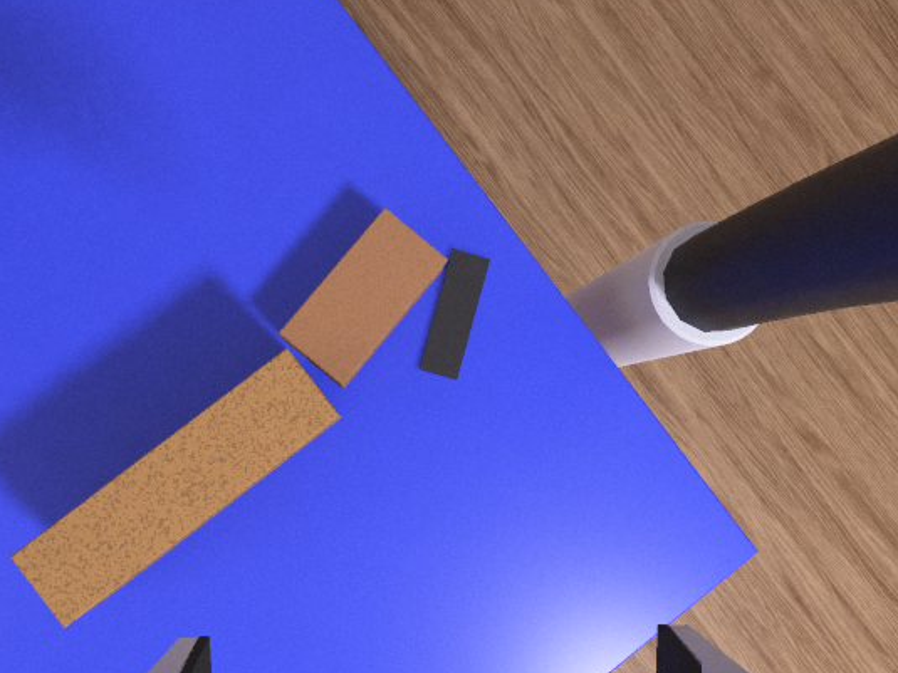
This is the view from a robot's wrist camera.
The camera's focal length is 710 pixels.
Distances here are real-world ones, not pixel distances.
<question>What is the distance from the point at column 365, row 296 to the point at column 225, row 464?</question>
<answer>14.3 cm</answer>
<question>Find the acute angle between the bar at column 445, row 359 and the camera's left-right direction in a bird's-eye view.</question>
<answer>75 degrees</answer>
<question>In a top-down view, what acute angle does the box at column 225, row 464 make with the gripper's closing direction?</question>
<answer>36 degrees</answer>
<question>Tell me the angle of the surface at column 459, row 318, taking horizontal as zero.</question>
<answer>0 degrees</answer>
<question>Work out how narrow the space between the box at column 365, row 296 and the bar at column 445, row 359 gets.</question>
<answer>0.4 cm</answer>
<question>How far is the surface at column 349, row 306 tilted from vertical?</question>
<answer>90 degrees</answer>
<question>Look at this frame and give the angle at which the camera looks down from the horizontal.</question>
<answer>79 degrees</answer>
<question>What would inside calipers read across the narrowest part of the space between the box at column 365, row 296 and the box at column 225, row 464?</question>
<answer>0.5 cm</answer>
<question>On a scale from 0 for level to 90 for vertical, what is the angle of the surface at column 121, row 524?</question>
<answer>0 degrees</answer>
